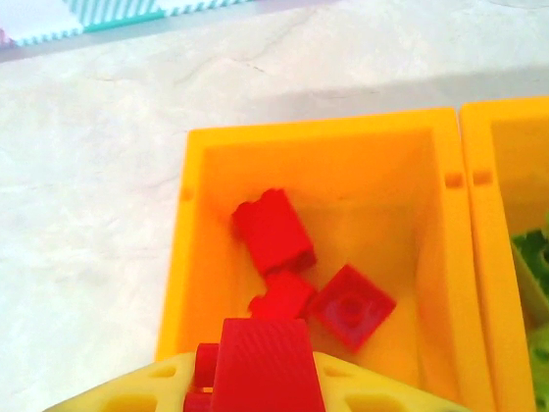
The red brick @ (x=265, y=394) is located 1.1 inches from the end effector's fingertips.
